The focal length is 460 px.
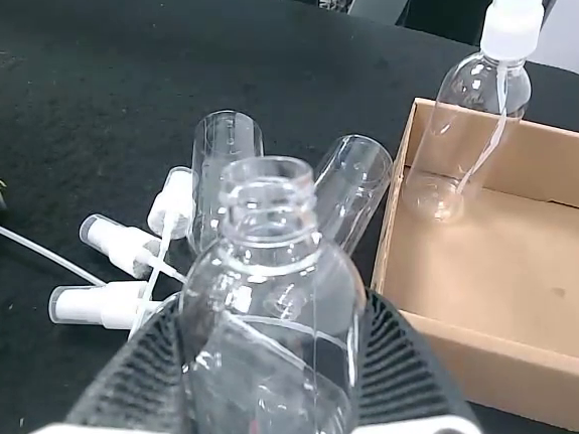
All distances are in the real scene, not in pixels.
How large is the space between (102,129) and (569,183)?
33.0 centimetres

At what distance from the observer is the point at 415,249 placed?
291mm

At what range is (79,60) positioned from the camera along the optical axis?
39.0 centimetres

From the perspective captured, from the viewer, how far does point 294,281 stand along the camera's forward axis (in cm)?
13.0

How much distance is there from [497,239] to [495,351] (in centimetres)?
13.3

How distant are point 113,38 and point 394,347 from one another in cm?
39.5

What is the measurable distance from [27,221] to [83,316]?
0.315ft

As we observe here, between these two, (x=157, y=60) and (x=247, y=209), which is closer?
(x=247, y=209)

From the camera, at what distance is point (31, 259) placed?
0.871 feet

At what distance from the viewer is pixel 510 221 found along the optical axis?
30.7cm

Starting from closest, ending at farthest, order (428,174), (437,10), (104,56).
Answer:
1. (428,174)
2. (104,56)
3. (437,10)

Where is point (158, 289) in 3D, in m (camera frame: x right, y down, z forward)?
(-0.071, 0.039, 0.250)

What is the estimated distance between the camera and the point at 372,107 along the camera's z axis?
38.1 cm

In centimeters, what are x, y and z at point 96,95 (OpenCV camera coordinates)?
(-15.3, -9.6, 36.6)

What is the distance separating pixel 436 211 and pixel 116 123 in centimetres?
24.2

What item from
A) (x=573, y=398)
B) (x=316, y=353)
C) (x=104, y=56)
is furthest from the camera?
(x=104, y=56)

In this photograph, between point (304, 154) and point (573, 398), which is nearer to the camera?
point (573, 398)

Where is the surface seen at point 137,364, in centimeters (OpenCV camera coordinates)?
(-3.9, 3.7, 11.7)

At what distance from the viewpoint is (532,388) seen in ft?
0.66

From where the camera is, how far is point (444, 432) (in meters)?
0.09

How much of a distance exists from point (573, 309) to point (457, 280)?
2.68 inches

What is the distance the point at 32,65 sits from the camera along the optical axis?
384mm

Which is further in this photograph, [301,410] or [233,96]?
[233,96]
